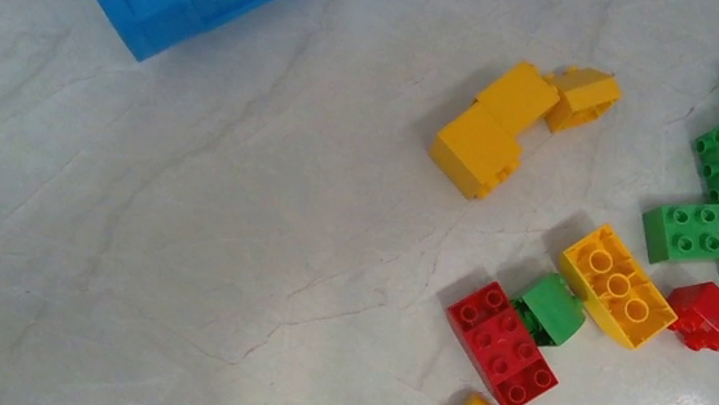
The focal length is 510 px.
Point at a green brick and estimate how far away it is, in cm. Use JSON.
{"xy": [704, 230], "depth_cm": 28.7}
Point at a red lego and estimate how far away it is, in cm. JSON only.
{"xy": [715, 324], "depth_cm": 26.4}
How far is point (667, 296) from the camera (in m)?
0.297
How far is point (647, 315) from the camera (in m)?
0.273
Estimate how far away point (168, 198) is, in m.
0.302
